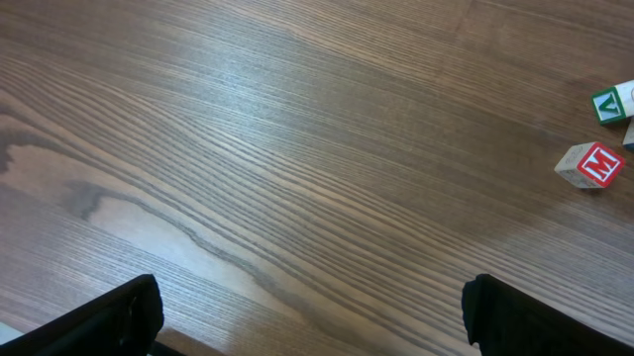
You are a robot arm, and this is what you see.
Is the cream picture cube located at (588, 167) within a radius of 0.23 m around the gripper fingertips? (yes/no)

No.

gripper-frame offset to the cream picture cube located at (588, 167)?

Right 0.235 m / down 0.040 m / forward 0.182 m.

